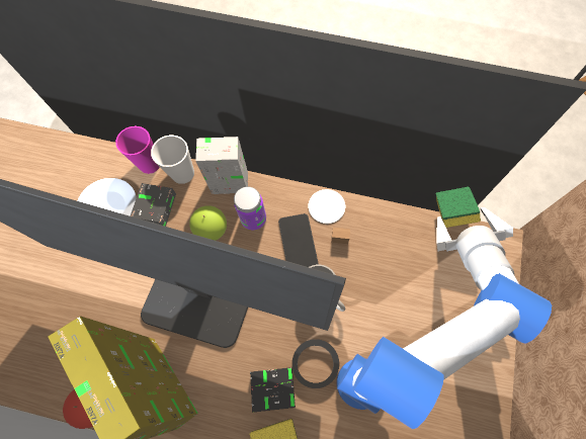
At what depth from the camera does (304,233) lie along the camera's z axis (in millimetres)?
945

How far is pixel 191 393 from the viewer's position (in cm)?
82.3

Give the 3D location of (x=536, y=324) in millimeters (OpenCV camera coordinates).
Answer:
(348, 150, 552)

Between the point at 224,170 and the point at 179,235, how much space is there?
1.570 feet

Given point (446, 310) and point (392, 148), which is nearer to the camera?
point (446, 310)

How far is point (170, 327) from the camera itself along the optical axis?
0.869 m

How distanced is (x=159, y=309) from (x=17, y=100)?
159.4cm

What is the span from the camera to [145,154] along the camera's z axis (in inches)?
37.34

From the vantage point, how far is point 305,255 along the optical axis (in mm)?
924

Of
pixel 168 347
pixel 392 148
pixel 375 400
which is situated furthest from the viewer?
pixel 392 148

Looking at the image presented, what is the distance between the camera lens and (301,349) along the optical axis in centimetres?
82.7

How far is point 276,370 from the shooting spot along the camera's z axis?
2.651 feet

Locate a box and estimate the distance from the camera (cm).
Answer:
(121, 382), 57.2 cm

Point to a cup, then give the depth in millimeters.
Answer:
(171, 155), 998 millimeters

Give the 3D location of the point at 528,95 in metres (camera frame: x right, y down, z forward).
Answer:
(0.530, -0.276, 0.902)

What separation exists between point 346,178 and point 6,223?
1.015 meters

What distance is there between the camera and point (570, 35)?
1990mm

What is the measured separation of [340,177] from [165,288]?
2.536 ft
